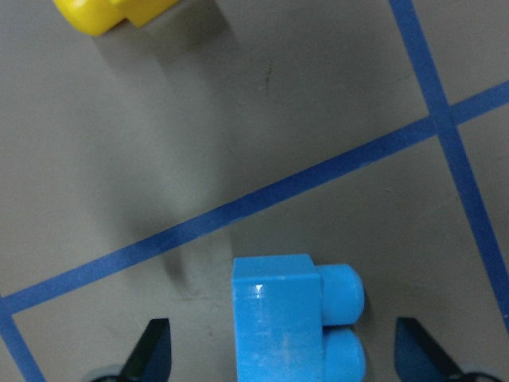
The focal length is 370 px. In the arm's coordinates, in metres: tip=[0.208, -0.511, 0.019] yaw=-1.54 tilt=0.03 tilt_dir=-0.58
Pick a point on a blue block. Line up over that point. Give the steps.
Blue block: pixel (289, 298)
Where the gripper would land: (285, 324)
Offset right in the picture ≈ 0.001 m
Offset up in the picture ≈ 0.014 m
Picture right, in the arm's axes = (cos(yaw), sin(yaw)) = (cos(-1.54), sin(-1.54)) = (0.031, -1.000)
Picture up, in the arm's axes = (-sin(yaw), cos(yaw)) = (1.000, 0.031)
Move = offset right · picture right + offset up · picture up = 0.001 · (0.031, -1.000) + 0.014 · (1.000, 0.031) = (0.014, -0.001) m
Target = tip + move = (0.208, -0.511) + (0.014, -0.001) = (0.222, -0.512) m
Length of the move = √(0.014² + (-0.001)²) = 0.014 m
Lined up before moving (within 0.02 m)? 0.014 < 0.02, so yes
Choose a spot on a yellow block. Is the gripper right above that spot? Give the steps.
Yellow block: pixel (92, 16)
Where the gripper would land: (285, 324)
Offset right in the picture ≈ -0.076 m
Offset up in the picture ≈ 0.131 m
Picture right, in the arm's axes = (cos(yaw), sin(yaw)) = (cos(-1.54), sin(-1.54)) = (0.031, -1.000)
Picture up, in the arm's axes = (-sin(yaw), cos(yaw)) = (1.000, 0.031)
Move = offset right · picture right + offset up · picture up = -0.076 · (0.031, -1.000) + 0.131 · (1.000, 0.031) = (0.129, 0.080) m
Target = tip + move = (0.208, -0.511) + (0.129, 0.080) = (0.337, -0.431) m
Length of the move = √(0.129² + 0.080²) = 0.152 m
Lined up (within 0.02 m)? 0.152 ≥ 0.02, so no
